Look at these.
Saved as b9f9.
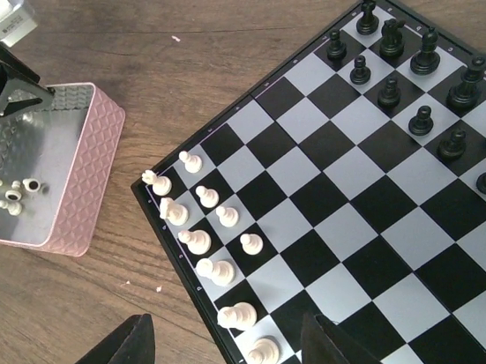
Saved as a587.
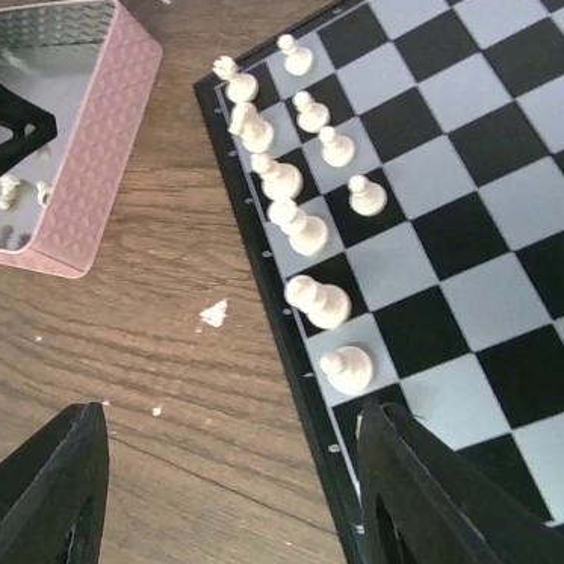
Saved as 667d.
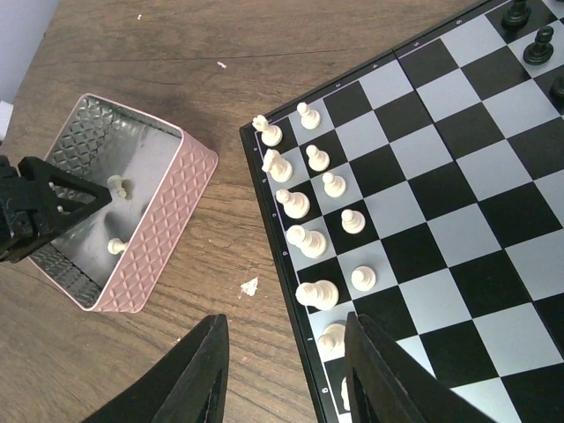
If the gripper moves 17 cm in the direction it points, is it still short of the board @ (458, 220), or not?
No
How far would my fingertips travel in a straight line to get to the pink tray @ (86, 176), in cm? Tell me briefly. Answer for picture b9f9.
It's 28.3 cm.
